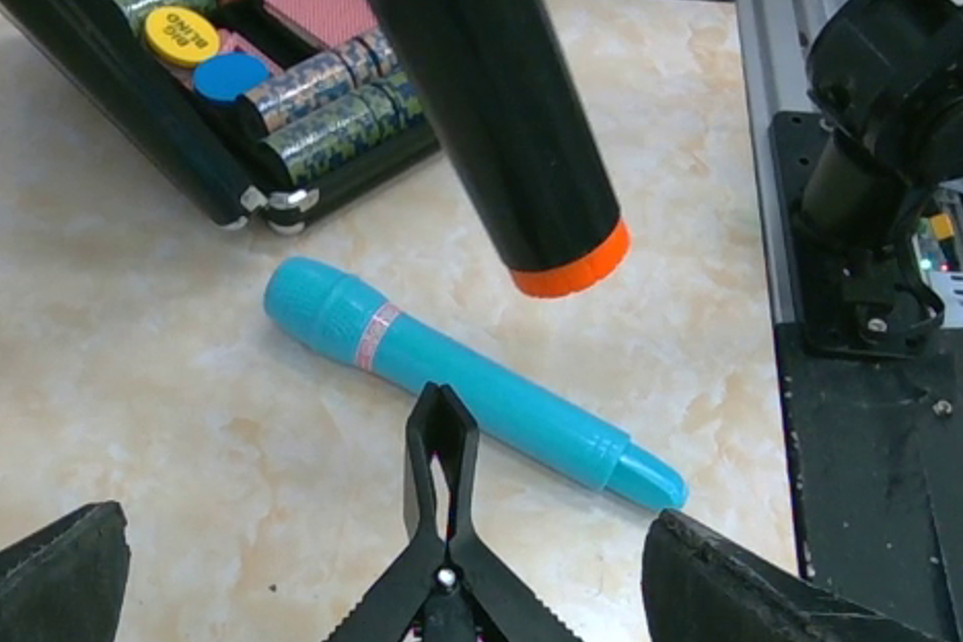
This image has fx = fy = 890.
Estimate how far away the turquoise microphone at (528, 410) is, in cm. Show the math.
Physical size ≈ 23.3 cm
Edge pixels: (270, 281), (686, 489)
Size in pixels = √((686 − 270)² + (489 − 281)²) = 465 px
Depth = focal length × physical size / size in pixels = 890 × 23.3 / 465 = 44.6 cm
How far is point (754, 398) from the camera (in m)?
0.472
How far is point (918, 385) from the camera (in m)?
0.467
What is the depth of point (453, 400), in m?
0.203
